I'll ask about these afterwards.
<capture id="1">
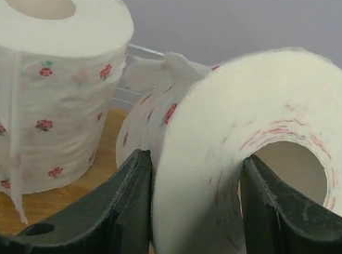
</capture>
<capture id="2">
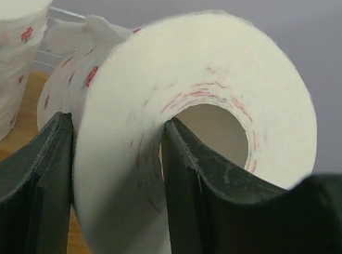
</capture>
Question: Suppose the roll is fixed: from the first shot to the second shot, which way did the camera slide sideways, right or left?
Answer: right

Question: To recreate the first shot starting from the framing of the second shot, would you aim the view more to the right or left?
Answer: left

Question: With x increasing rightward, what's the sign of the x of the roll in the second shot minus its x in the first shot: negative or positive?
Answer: negative

